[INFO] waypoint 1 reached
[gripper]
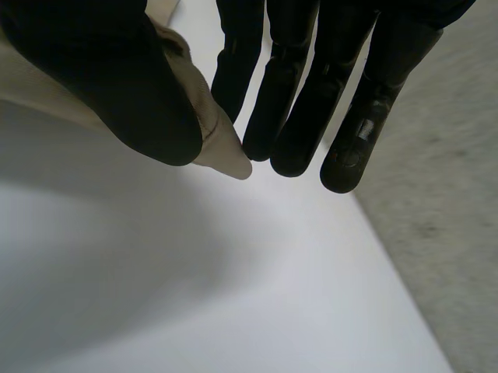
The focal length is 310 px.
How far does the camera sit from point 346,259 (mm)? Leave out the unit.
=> 349
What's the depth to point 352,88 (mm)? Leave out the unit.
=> 551
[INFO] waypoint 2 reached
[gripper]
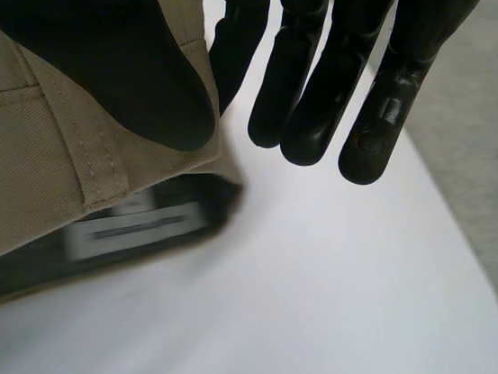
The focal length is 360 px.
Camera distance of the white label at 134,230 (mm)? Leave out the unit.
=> 183
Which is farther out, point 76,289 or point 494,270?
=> point 494,270
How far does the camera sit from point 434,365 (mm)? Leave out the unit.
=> 345
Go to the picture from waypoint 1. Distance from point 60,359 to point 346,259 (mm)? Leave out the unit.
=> 302
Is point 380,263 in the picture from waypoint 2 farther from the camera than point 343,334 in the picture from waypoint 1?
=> Yes.
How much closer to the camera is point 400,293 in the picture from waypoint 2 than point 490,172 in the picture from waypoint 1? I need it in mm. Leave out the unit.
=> 72
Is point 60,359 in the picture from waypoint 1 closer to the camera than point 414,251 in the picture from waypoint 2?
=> Yes.
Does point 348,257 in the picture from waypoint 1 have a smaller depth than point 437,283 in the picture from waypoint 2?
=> Yes.
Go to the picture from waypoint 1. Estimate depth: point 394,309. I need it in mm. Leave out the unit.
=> 383
